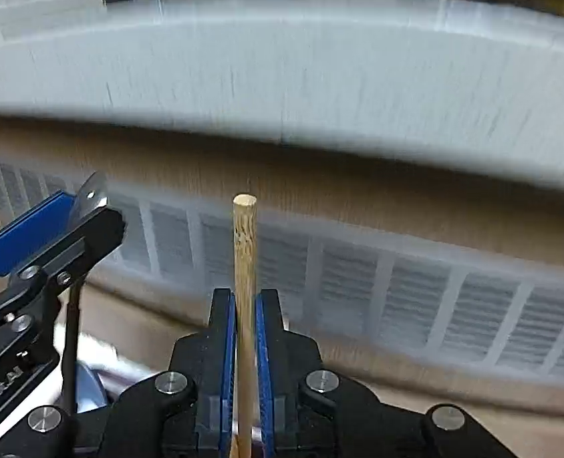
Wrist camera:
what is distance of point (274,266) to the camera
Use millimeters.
It's roughly 236 millimetres from the lens.
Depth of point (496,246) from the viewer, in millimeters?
The camera is 179 millimetres from point (496,246).
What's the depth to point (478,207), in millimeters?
About 173 millimetres from the camera.
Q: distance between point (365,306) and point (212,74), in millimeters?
I'd say 147 millimetres.
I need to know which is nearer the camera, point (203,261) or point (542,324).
Pretty sure it's point (542,324).
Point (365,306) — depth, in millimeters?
About 226 millimetres from the camera.
